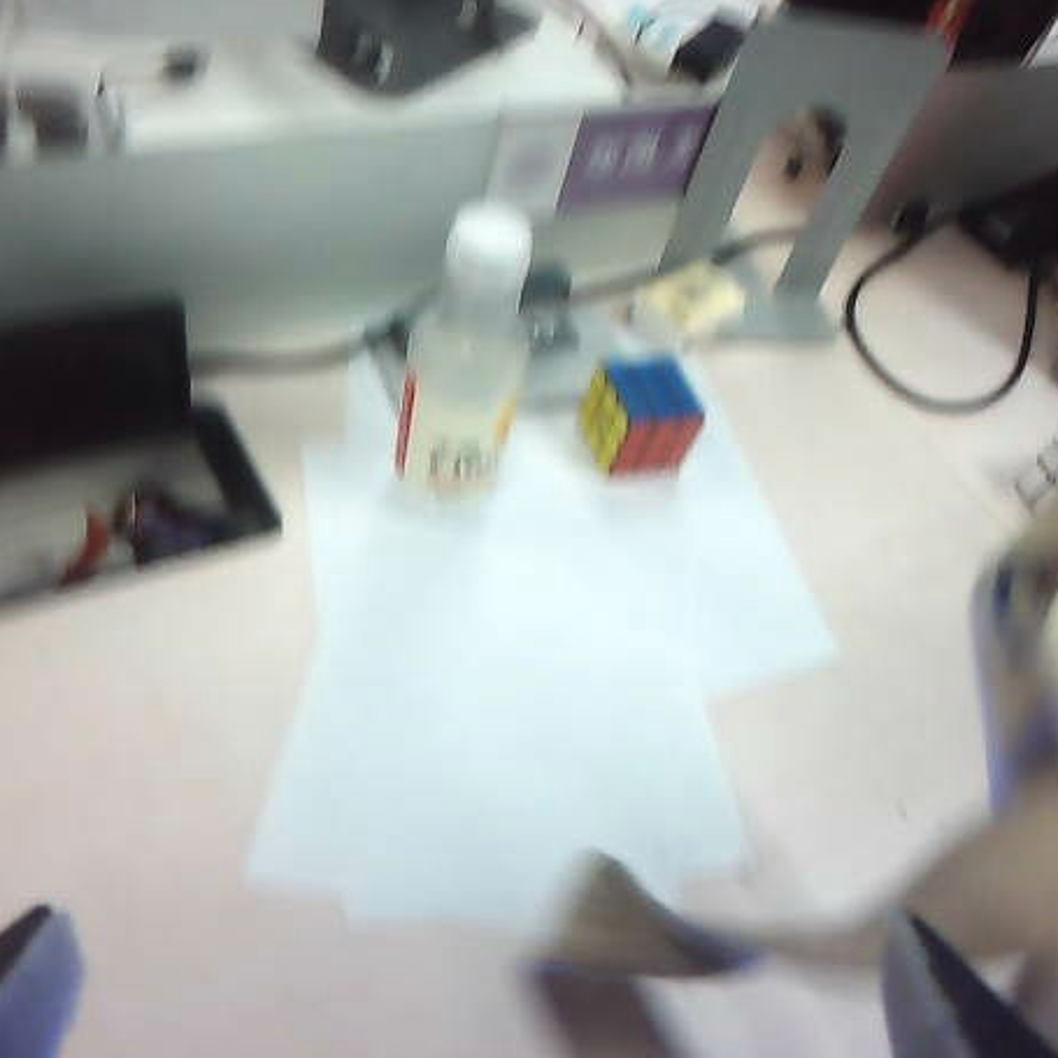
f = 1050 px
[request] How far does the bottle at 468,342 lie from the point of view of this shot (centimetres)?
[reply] 54.3
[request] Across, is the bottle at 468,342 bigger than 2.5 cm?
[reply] yep
